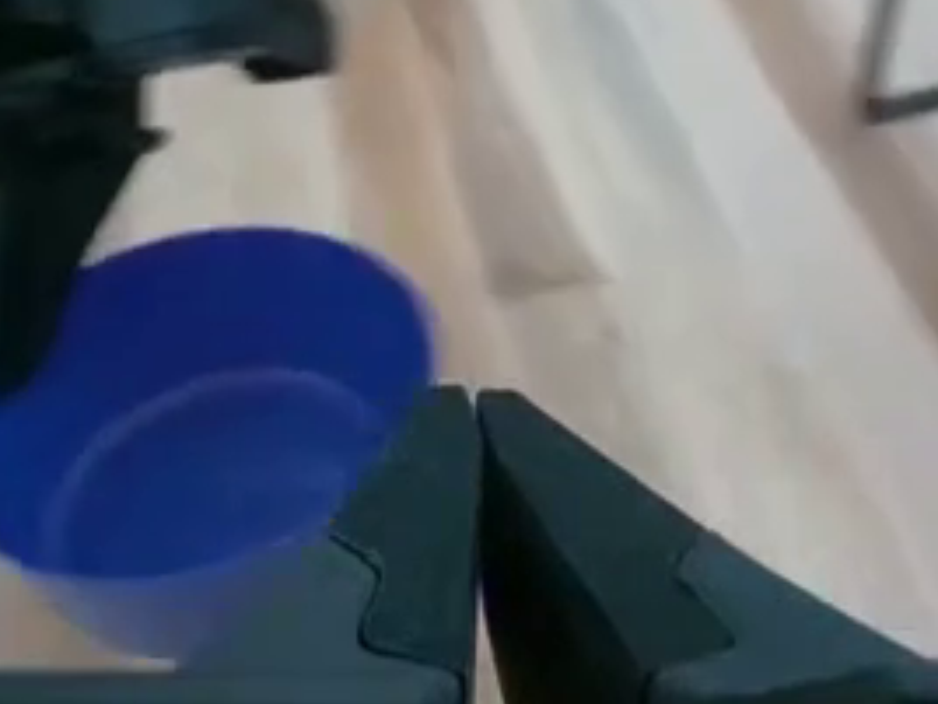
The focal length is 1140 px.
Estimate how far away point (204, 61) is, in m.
0.25
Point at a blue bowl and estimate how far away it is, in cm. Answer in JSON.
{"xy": [173, 457], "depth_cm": 30.0}
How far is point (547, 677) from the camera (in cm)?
7.8
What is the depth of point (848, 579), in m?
0.31
